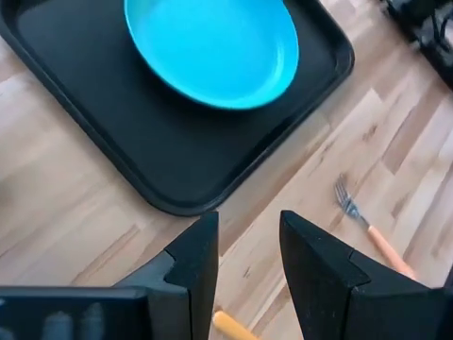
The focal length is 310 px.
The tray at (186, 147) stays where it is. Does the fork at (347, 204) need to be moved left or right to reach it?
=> left
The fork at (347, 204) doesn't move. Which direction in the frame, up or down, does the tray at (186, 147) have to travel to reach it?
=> down
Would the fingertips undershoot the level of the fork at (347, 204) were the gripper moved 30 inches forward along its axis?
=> no
